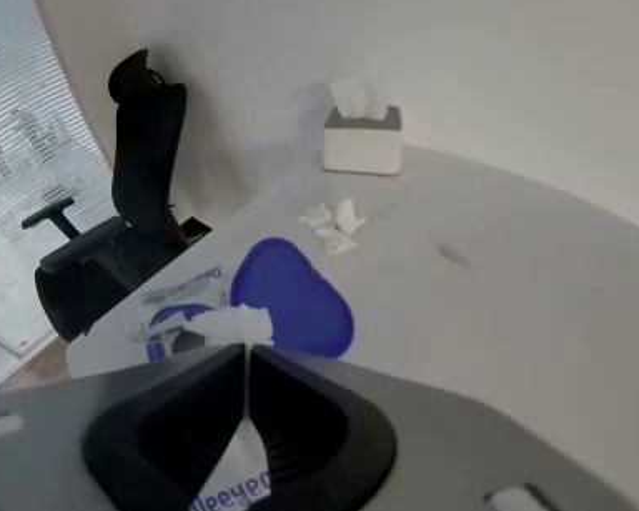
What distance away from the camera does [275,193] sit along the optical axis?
356 millimetres

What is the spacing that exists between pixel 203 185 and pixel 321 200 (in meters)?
0.852

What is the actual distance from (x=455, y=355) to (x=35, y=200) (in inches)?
52.55

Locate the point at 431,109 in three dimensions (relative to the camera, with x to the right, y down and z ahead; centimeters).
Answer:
(18.9, -22.3, 36.0)

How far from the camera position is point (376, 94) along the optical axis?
33.0 centimetres

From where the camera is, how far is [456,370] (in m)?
0.193

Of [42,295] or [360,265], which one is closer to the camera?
[360,265]

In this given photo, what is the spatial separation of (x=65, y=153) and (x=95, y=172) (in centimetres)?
15.6

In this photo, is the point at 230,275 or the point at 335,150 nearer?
the point at 230,275

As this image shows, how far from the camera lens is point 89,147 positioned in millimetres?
690

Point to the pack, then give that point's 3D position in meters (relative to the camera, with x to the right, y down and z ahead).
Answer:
[150, 318], at (-0.147, 0.062, 0.189)

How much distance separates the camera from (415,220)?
0.303 metres

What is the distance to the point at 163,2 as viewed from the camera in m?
0.395

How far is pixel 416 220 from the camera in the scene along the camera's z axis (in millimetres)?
303

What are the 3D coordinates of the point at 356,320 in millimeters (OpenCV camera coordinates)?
(34, 57, 227)

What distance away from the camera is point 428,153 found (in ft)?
1.322

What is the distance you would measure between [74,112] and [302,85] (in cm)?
95.5

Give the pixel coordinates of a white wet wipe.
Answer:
(218, 330)

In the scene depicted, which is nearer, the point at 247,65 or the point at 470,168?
the point at 470,168
